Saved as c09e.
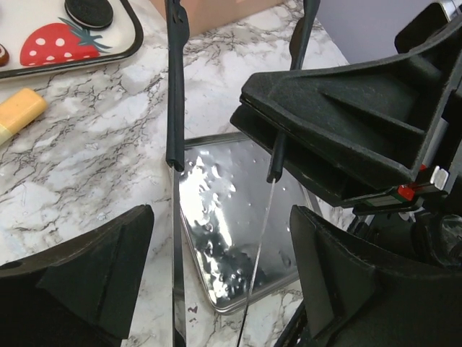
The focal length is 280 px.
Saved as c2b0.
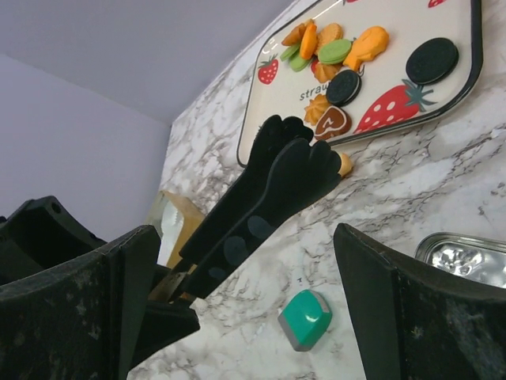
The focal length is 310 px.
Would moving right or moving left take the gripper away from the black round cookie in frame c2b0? Left.
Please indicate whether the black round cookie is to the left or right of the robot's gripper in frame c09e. Left.
